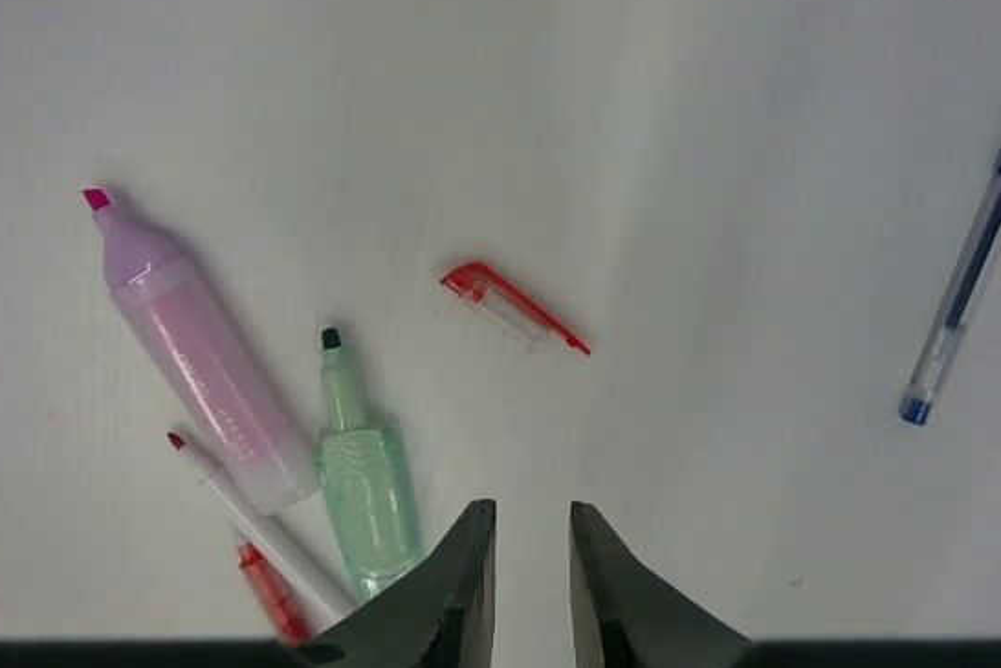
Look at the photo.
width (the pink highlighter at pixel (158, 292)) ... 23 mm.
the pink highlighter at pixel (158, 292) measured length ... 103 mm.
